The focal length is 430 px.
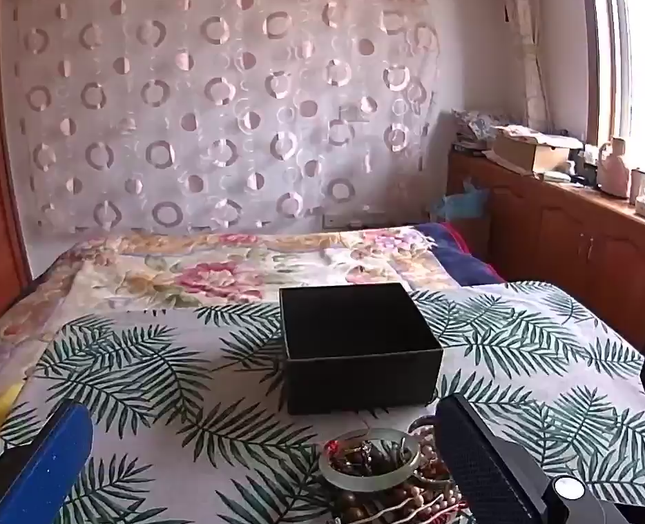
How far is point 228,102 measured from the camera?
2.04 meters

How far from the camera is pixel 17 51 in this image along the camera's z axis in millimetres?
1624

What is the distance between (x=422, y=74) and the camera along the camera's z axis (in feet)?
7.20

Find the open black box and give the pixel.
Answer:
(358, 346)

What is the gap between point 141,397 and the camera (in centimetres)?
34.9

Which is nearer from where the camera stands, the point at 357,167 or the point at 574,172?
the point at 574,172

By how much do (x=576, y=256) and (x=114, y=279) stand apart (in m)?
1.70

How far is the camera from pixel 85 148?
193.4cm

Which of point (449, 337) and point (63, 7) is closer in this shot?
point (449, 337)

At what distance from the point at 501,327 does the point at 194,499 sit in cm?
38.8

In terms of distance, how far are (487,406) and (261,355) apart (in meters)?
0.23

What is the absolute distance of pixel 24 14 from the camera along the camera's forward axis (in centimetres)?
155.8

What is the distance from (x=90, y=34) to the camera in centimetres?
172.3

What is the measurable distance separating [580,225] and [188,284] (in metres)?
1.48

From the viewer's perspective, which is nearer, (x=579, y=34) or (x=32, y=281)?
(x=32, y=281)

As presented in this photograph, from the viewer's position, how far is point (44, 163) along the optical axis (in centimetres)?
188.8

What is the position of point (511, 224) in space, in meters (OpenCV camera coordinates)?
(0.921, -0.185, 1.916)

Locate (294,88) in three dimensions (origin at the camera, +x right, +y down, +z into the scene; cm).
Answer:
(-12.6, -91.1, 209.4)
